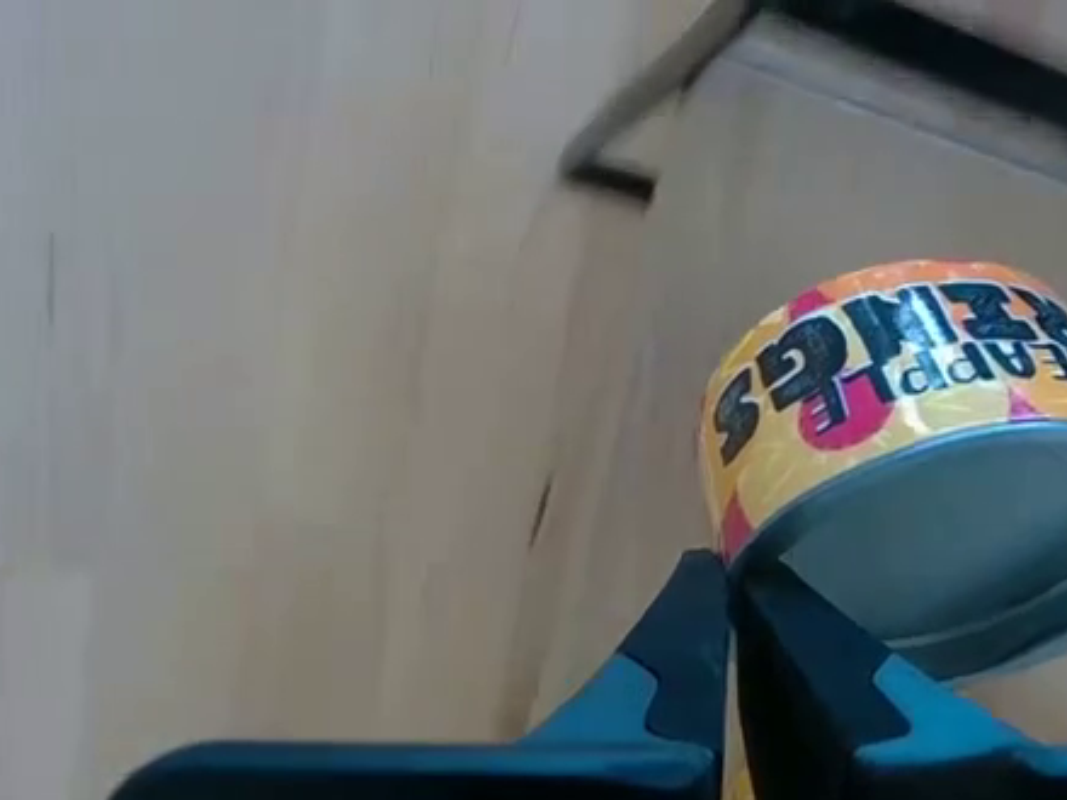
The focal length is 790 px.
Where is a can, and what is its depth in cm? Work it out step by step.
Position in the image: (910, 500)
Edges: (791, 300), (1060, 644)
Span in pixels = sqrt((1060 - 791)**2 + (644 - 300)**2) = 437 px
Actual span ~ 7.0 cm
Depth = focal length * actual span / span in pixels = 790 * 7.0 / 437 = 12.7 cm
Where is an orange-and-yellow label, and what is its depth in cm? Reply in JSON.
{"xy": [920, 350], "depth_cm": 10.1}
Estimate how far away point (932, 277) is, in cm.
11.0
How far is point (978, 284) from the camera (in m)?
0.109
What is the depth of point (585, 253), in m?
0.287
